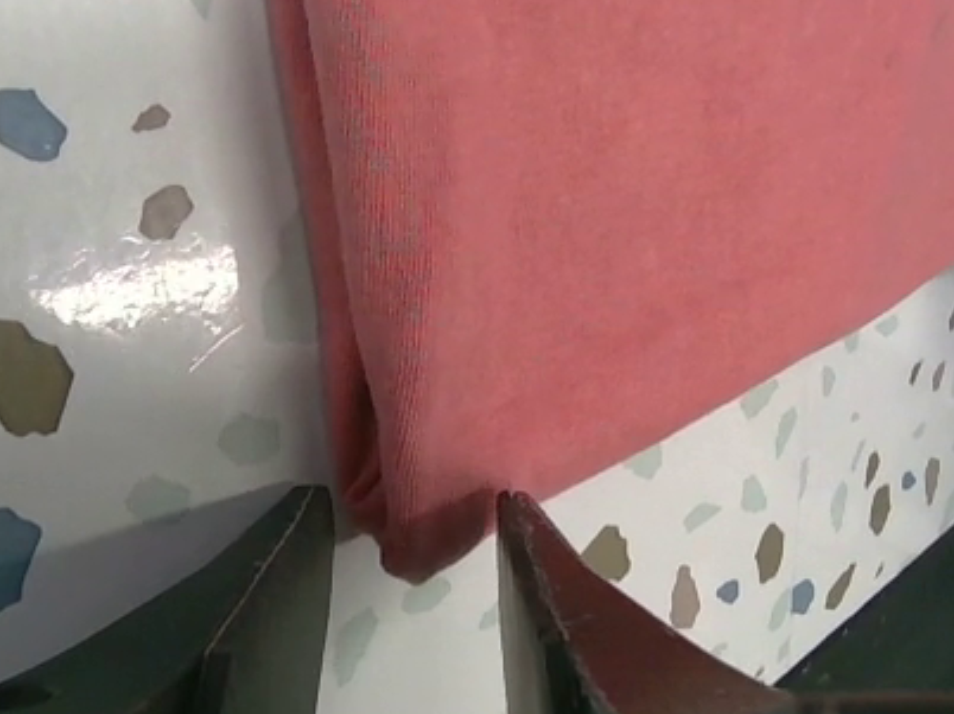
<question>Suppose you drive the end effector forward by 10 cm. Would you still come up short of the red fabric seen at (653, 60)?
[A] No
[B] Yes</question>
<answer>A</answer>
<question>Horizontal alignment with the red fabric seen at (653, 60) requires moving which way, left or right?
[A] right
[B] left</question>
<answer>A</answer>
